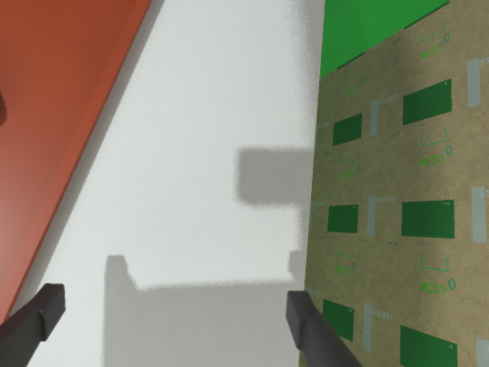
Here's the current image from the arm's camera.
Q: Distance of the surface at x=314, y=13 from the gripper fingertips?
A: 239 millimetres.
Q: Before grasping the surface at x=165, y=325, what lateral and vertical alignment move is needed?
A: Left: 11 millimetres; down: 52 millimetres.
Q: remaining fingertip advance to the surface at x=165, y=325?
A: 56 millimetres.
